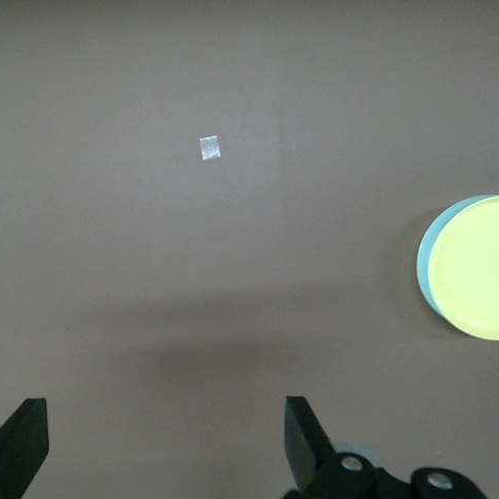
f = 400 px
Operator: Is the small pale scrap at (210, 148) further left than the gripper is? Return a boolean.
Robot: False
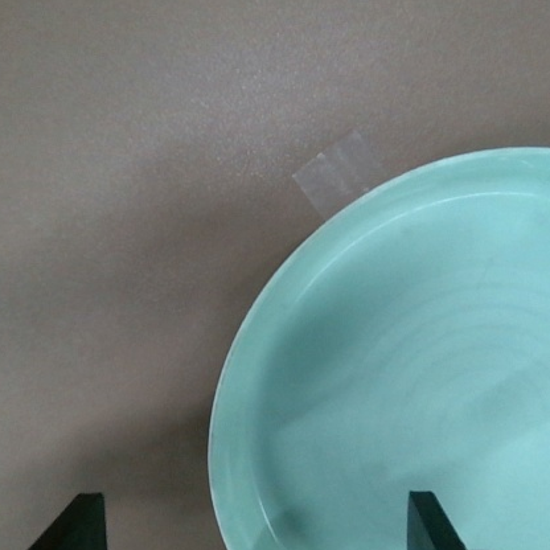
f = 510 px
Operator: Is the green plate at (485, 337) further left than the gripper is? Return a boolean.
Robot: False
